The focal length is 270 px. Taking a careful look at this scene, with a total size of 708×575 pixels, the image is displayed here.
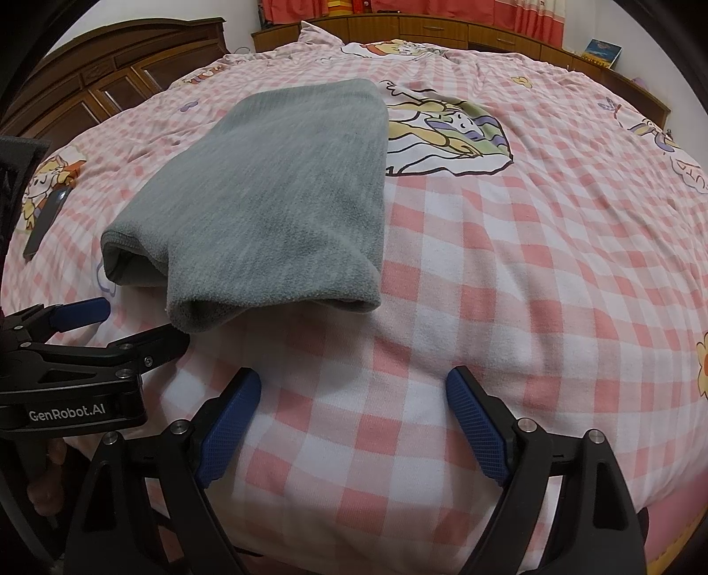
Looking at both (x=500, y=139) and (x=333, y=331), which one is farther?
(x=500, y=139)

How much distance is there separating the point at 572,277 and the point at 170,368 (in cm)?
21.5

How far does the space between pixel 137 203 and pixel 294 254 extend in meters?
0.11

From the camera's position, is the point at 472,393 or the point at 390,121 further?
the point at 390,121

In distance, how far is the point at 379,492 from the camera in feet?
0.26

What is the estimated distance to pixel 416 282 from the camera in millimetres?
112

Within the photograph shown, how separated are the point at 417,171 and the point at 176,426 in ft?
0.57

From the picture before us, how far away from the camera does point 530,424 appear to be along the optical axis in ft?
0.21

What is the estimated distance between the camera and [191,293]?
67mm

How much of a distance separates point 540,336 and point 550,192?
0.443 feet

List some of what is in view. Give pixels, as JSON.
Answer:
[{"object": "book", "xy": [602, 51]}, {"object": "dark wooden wardrobe", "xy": [115, 83]}, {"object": "dark phone", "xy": [45, 216]}, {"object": "low wooden cabinet", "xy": [442, 31]}]

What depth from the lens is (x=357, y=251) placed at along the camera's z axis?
8.6cm

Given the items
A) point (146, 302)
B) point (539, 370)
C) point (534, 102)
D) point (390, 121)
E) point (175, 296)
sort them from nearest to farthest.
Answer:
point (175, 296), point (539, 370), point (146, 302), point (390, 121), point (534, 102)

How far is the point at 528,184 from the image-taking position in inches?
6.05

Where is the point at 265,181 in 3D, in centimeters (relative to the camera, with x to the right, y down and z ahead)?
(-3.6, -4.6, 9.8)

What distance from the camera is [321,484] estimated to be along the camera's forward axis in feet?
0.27

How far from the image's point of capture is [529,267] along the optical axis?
4.47 inches

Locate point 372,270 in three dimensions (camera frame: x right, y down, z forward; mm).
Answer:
(6, -8, 86)
